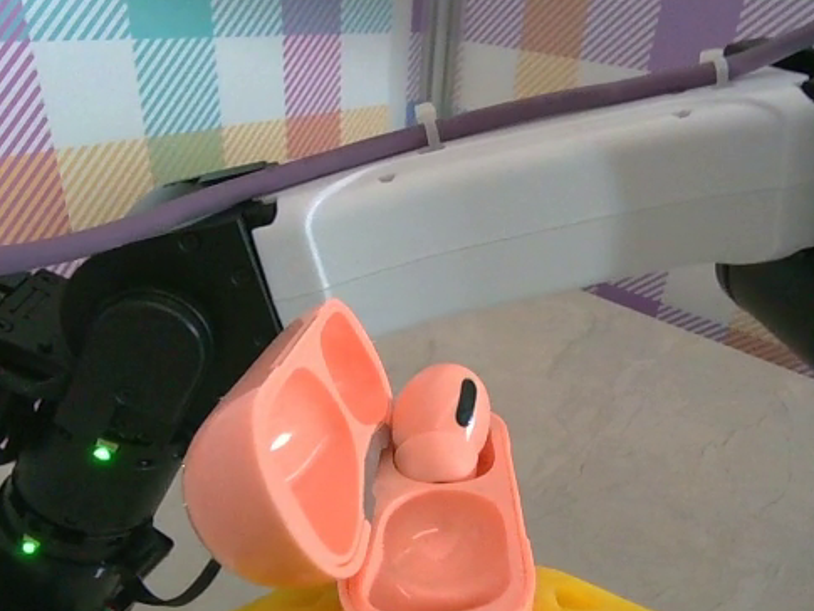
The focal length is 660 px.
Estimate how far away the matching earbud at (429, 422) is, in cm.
10.0
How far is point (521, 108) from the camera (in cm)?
21.3
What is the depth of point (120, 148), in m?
0.626
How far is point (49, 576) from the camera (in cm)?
25.3
